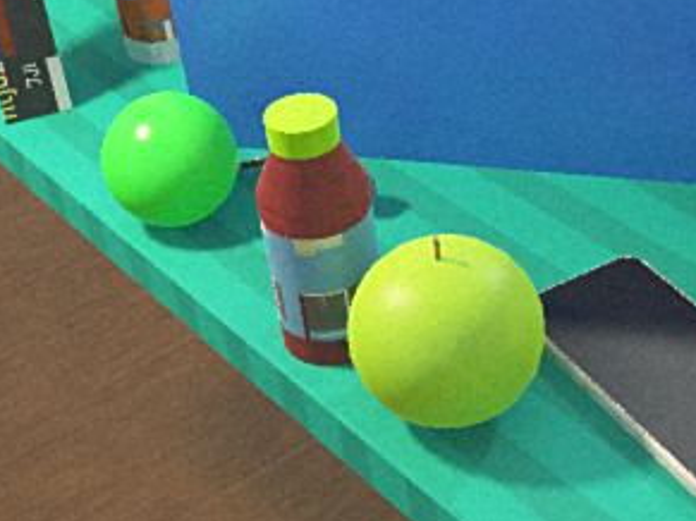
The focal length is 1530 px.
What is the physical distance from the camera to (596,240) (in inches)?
28.56

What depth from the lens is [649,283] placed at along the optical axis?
68.2 centimetres

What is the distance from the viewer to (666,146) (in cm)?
74.4

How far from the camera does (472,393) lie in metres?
0.596

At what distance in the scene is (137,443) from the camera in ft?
5.445

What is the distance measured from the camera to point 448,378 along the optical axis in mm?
592

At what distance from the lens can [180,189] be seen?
2.419 feet
